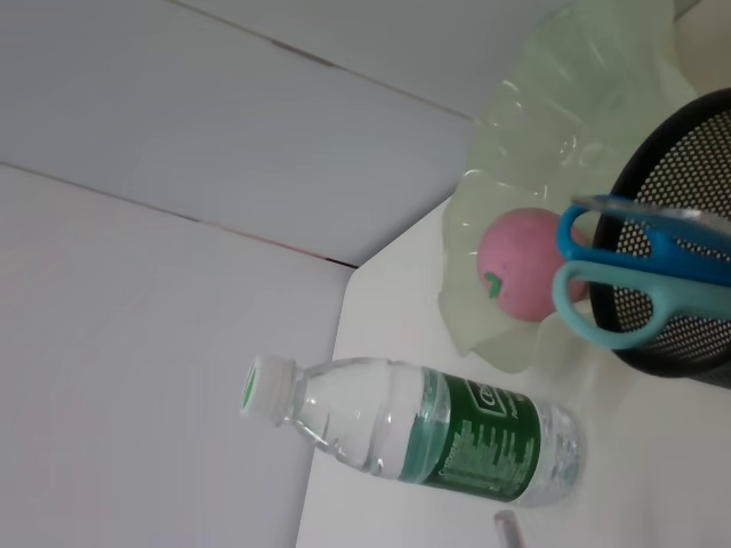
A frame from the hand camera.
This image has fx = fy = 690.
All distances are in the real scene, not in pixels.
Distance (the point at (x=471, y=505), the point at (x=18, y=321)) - 0.525 meters.
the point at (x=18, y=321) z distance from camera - 0.732 meters.
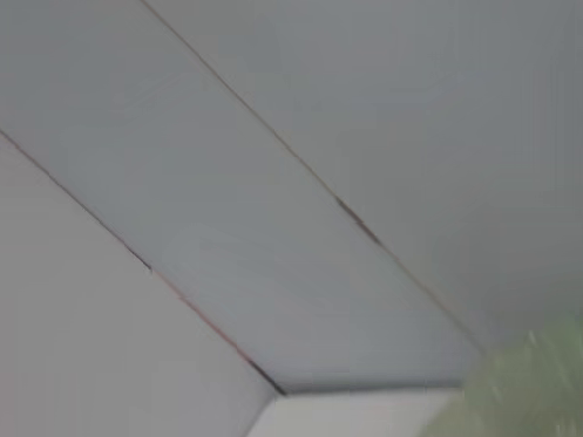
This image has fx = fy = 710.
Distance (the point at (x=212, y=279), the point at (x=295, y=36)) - 0.394 meters.
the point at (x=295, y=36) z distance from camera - 0.427 meters.
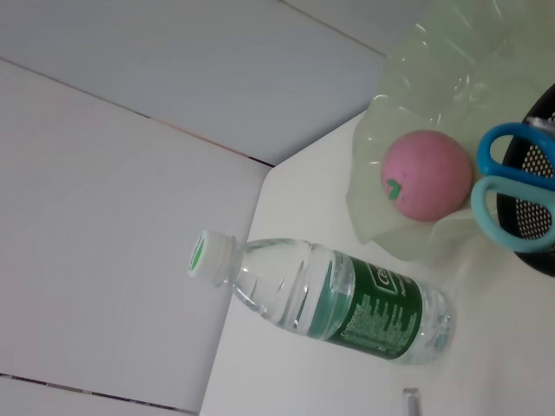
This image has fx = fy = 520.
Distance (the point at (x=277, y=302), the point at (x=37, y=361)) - 0.513 meters.
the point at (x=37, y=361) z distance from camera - 0.698 meters.
